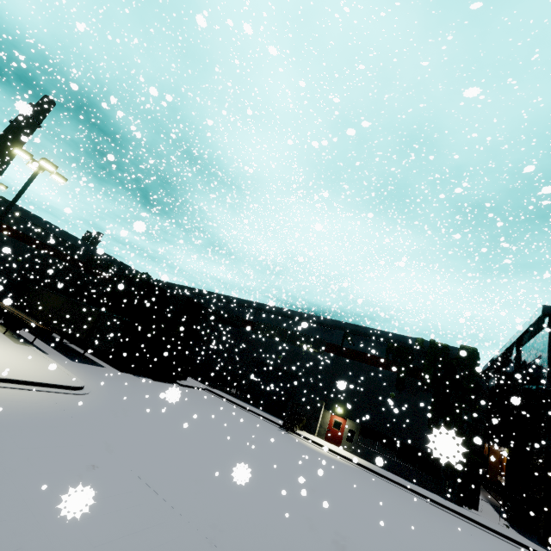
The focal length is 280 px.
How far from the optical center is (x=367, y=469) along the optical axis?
799 inches

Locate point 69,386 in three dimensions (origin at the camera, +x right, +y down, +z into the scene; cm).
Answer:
(-1012, 547, 1352)

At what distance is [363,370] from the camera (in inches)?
1008

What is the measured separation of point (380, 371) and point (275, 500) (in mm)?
17514

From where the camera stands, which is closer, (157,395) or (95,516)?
(95,516)

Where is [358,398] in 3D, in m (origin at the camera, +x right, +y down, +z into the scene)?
(7.47, 11.04, 24.78)

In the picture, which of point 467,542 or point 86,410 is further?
point 467,542

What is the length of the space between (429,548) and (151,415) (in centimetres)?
1371

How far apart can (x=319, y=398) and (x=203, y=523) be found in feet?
66.3

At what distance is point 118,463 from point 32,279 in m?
34.2

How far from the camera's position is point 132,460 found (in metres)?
9.27

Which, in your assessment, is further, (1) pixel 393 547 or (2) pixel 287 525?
(1) pixel 393 547

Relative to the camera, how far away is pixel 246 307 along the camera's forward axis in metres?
34.6

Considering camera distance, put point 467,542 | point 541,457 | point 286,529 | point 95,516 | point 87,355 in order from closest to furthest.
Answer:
point 95,516, point 286,529, point 467,542, point 541,457, point 87,355

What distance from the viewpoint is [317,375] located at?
89.4 ft

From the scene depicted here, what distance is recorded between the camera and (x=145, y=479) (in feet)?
27.7

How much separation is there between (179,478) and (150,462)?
1.20 meters

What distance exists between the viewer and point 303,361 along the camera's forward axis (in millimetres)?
28484

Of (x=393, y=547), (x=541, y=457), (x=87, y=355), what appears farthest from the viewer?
(x=87, y=355)

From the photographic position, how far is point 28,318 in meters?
20.6

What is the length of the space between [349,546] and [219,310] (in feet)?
96.8

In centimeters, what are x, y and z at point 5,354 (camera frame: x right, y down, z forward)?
(-1444, 422, 1474)

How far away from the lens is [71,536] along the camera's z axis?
5.45 metres
